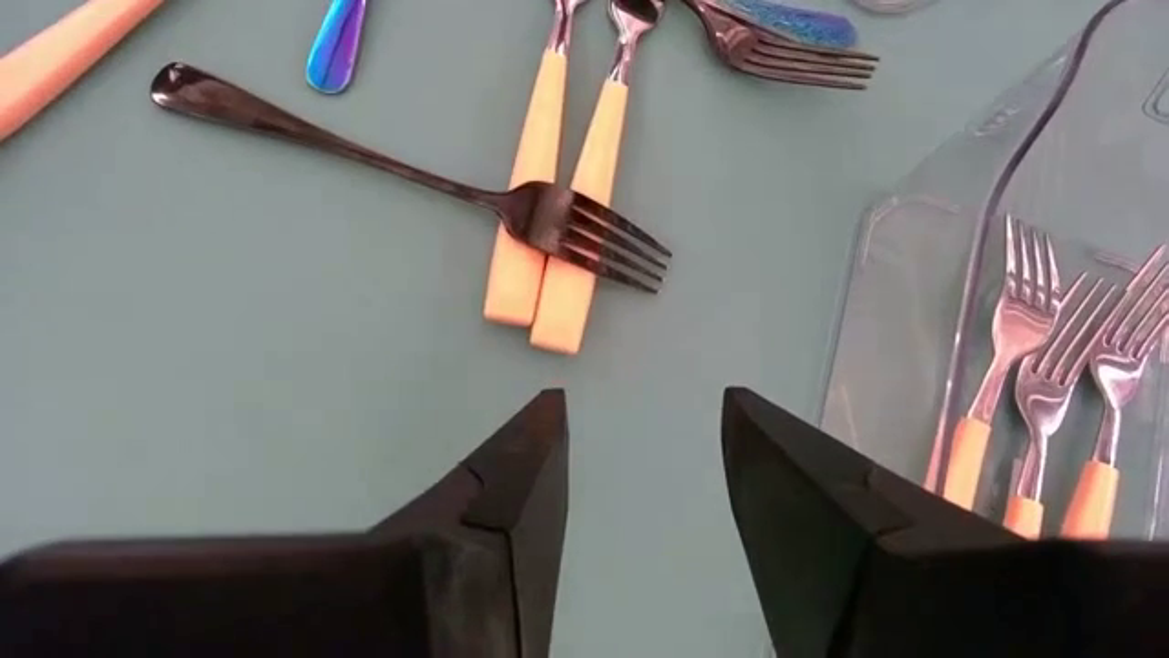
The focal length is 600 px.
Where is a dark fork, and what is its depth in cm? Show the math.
Pixel: (550, 216)
Edges: (161, 69), (667, 265)
Size in the image = √((667 − 161)² + (265 − 69)²) = 543 px
True size ≈ 20.4 cm
Depth = focal length × true size ÷ size in the image = 600 × 20.4 ÷ 543 = 22.5 cm
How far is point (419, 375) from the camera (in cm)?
21.7
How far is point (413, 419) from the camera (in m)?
0.214
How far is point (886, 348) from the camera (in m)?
0.240
